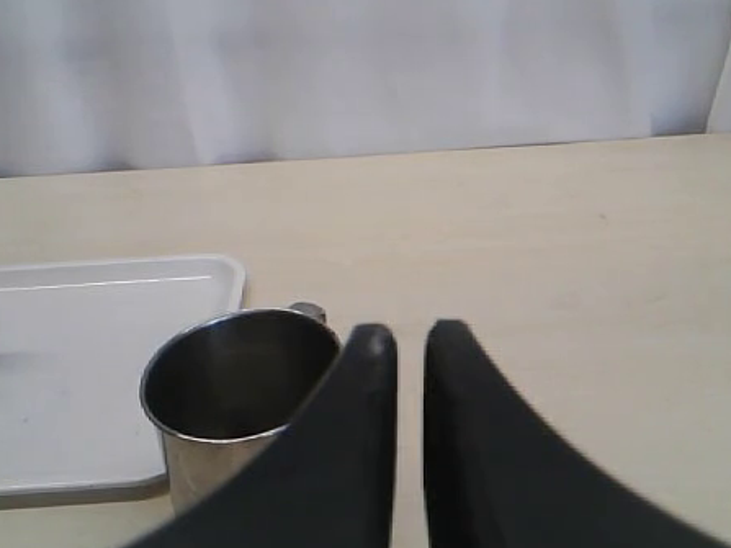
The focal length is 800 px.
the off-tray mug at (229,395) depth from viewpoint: 399 millimetres
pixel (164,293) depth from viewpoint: 554 millimetres
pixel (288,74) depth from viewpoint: 692 millimetres
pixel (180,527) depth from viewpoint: 67 millimetres
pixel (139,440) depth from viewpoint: 435 millimetres
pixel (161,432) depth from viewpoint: 323 millimetres
